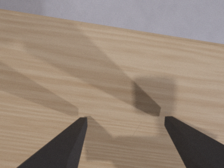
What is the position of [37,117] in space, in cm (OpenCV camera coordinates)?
(-7.0, 3.2, 14.0)

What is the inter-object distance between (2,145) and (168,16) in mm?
760

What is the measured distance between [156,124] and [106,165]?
71 mm

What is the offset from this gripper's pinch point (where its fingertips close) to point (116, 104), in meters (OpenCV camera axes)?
(-0.008, -0.014, 0.002)

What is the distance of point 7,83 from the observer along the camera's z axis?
12.8cm

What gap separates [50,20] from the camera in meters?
0.111

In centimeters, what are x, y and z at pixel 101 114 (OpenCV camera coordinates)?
(-1.0, 2.9, 13.7)

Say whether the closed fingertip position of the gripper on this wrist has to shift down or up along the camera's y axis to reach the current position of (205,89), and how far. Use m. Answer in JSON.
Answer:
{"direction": "up", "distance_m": 0.028}

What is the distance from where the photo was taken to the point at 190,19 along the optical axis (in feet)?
2.289

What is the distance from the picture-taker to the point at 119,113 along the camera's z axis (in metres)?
0.137

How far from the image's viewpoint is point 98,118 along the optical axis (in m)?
0.139

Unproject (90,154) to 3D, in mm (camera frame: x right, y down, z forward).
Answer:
(-22, 73, 153)

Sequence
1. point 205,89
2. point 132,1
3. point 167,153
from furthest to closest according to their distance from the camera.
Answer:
point 132,1 → point 167,153 → point 205,89

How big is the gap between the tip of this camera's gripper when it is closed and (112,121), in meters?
0.014

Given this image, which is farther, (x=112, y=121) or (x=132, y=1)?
(x=132, y=1)

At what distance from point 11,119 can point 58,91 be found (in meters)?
0.056

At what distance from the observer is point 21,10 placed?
696 millimetres

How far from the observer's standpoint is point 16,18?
111 millimetres

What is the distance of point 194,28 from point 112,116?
0.756m

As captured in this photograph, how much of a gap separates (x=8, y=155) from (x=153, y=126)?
15.2 cm

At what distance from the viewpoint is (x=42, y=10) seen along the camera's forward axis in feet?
2.277

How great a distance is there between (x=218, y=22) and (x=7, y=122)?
88.2 centimetres

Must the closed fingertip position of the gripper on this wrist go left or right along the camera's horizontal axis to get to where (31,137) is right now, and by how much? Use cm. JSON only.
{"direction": "left", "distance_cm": 9.2}

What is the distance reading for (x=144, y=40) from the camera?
4.52 inches

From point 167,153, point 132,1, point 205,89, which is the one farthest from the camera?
point 132,1

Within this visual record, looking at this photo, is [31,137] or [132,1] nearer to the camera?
[31,137]
